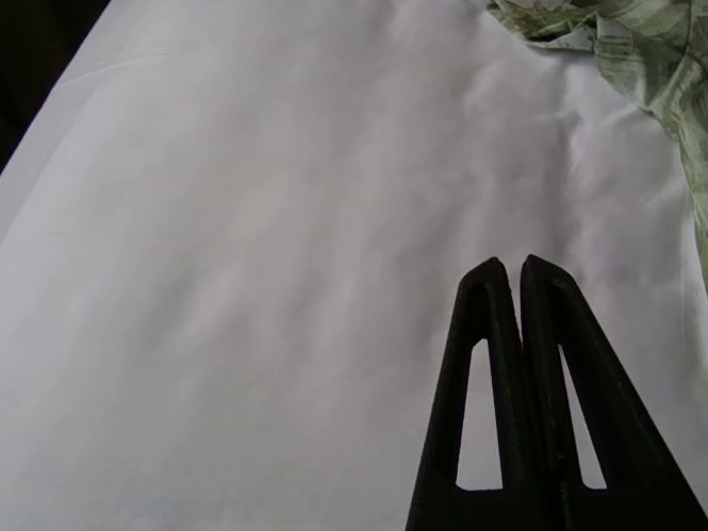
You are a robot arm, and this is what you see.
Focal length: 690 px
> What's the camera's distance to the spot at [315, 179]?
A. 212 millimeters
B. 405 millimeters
B
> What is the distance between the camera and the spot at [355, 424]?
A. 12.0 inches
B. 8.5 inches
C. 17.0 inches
A
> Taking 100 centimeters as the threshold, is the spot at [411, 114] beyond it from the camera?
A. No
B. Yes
A
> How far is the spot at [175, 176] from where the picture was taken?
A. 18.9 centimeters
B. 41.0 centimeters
B
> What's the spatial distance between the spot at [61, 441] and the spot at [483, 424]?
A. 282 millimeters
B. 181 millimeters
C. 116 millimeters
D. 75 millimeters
B
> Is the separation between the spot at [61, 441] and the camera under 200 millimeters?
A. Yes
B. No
B
